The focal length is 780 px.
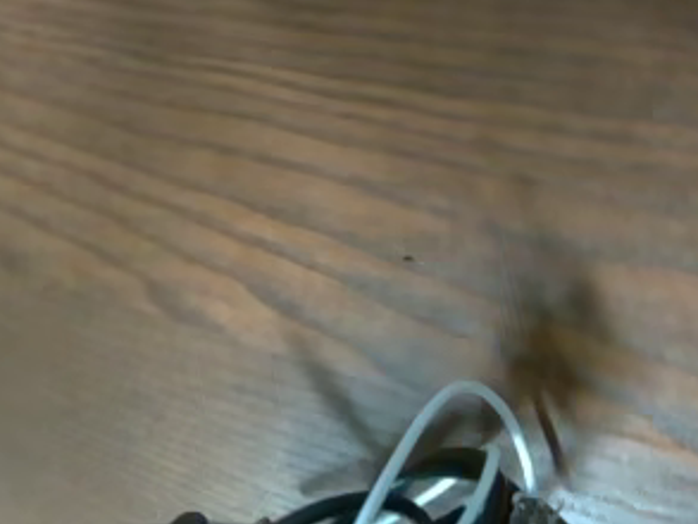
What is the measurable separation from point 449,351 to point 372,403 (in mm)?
31

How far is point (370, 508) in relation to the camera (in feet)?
0.707

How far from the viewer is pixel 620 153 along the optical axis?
214 mm

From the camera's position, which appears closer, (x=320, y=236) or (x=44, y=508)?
(x=320, y=236)

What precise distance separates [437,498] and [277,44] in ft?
0.510

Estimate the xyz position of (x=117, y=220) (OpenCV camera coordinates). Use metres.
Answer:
(-0.087, -0.015, 0.290)

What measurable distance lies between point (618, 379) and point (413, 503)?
6.9cm

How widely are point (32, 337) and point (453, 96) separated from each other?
19.3 centimetres

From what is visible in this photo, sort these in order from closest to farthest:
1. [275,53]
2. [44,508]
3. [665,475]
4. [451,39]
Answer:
[665,475] < [451,39] < [275,53] < [44,508]

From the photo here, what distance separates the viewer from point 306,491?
0.254 metres

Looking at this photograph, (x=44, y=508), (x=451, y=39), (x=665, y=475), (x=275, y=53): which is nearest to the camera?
(x=665, y=475)

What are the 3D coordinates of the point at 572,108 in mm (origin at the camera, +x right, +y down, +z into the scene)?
(63, -43, 219)

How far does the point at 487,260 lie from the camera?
0.229 meters

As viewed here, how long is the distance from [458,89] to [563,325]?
3.00 inches

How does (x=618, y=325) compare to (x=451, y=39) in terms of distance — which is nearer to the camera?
(x=618, y=325)

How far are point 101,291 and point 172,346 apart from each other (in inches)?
1.54

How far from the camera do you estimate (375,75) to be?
24.6cm

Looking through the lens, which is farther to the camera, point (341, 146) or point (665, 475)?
point (341, 146)

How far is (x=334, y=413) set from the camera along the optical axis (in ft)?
0.820

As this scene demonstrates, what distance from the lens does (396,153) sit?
0.242m

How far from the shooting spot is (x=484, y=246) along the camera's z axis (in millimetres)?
229

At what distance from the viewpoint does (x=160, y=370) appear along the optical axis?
280 millimetres

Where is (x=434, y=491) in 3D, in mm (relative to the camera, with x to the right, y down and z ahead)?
(26, 70, 230)
